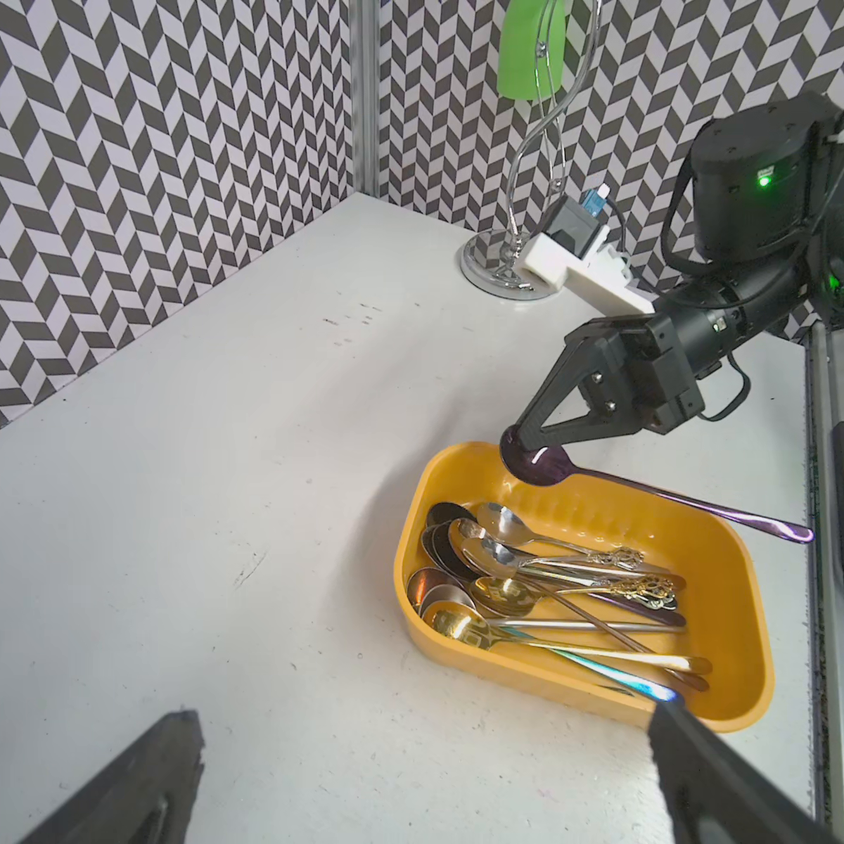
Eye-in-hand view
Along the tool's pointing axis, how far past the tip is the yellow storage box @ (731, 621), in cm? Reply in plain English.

Measured along the approach axis, the fingertips are short of the yellow storage box @ (731, 621) by 18 centimeters.

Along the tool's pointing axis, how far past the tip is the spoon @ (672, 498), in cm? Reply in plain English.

Measured along the approach axis, the fingertips are short of the spoon @ (672, 498) by 24 centimeters.

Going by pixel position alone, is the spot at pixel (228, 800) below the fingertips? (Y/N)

Y.

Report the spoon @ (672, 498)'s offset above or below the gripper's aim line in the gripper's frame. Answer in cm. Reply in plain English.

For the arm to point straight at the spoon @ (672, 498), its up/down shift in the gripper's frame is 11 centimeters down.

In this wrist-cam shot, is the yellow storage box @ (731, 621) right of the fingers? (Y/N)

Y

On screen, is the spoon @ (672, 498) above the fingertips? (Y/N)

Y.

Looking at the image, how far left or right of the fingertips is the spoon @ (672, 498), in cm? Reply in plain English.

The arm's lateral step to align the jaws with the spoon @ (672, 498) is 21 centimeters right.

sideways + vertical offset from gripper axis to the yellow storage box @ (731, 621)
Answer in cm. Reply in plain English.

Aligning the claw with the yellow storage box @ (731, 621) in gripper coordinates takes 23 centimeters right and 16 centimeters down.

